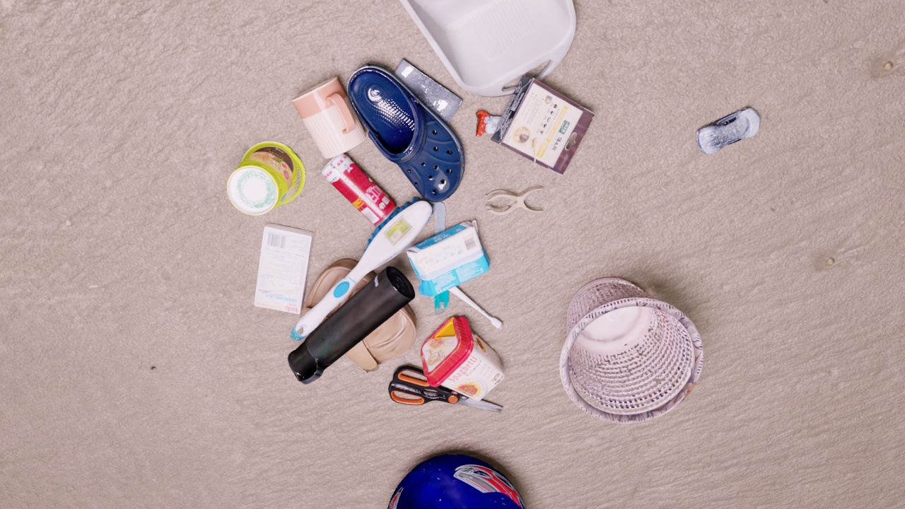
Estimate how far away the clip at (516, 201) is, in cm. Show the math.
Edges: (485, 195), (542, 189)
Physical size across the line of sight ≈ 9.7 cm
Size in the image = √((542 − 485)² + (195 − 189)²) = 57 px
Focal length ≈ 650 px
Depth = focal length × physical size ÷ size in the image = 650 × 9.7 ÷ 57 = 110.6 cm
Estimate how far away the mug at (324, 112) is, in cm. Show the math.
Edges: (313, 87), (346, 152)
Physical size across the line of sight ≈ 11.4 cm
Size in the image = √((346 − 313)² + (152 − 87)²) = 73 px
Depth = focal length × physical size ÷ size in the image = 650 × 11.4 ÷ 73 = 101.5 cm
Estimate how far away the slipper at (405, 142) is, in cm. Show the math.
Edges: (353, 73), (459, 186)
Physical size across the line of sight ≈ 24.6 cm
Size in the image = √((459 − 353)² + (186 − 73)²) = 155 px
Depth = focal length × physical size ÷ size in the image = 650 × 24.6 ÷ 155 = 103.2 cm
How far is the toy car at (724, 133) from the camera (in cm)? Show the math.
Edges: (697, 143), (759, 117)
Physical size across the line of sight ≈ 11.1 cm
Size in the image = √((759 − 697)² + (143 − 117)²) = 67 px
Depth = focal length × physical size ÷ size in the image = 650 × 11.1 ÷ 67 = 107.7 cm
